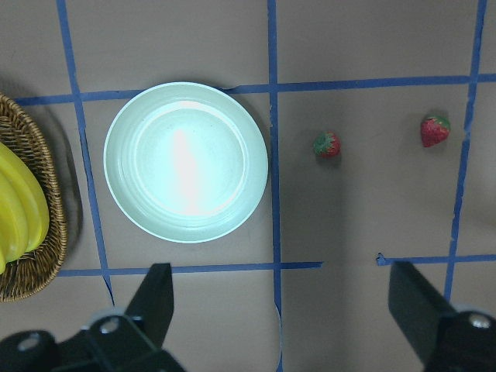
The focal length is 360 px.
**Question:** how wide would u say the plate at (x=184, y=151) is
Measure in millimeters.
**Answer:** 196 millimeters

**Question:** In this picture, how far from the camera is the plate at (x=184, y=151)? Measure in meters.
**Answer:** 0.45 meters

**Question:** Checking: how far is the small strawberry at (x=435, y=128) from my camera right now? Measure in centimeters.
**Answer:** 42 centimeters

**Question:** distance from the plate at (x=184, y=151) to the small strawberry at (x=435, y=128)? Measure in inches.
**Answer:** 12 inches

